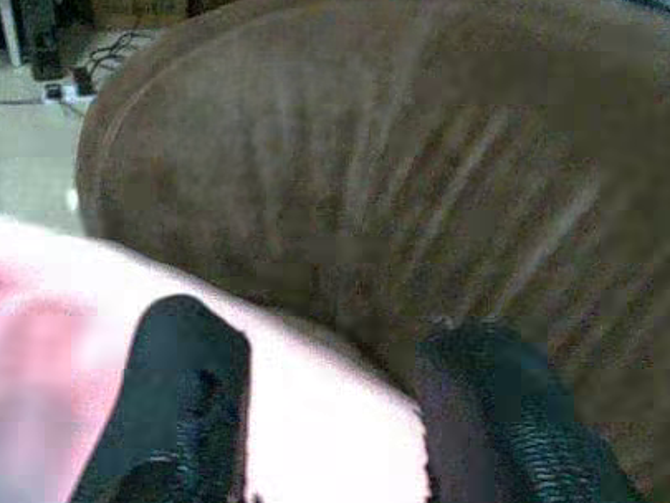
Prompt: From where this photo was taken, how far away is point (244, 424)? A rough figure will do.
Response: about 3 inches

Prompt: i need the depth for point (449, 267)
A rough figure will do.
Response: about 25 inches

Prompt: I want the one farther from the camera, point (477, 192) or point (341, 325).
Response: point (341, 325)

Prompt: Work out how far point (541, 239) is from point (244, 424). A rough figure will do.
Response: about 20 inches

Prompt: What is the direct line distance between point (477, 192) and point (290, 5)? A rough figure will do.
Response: about 10 inches

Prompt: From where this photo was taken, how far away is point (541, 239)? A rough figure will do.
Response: about 22 inches

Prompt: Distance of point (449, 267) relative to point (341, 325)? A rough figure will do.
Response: about 6 inches

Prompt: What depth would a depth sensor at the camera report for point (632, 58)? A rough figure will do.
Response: about 22 inches

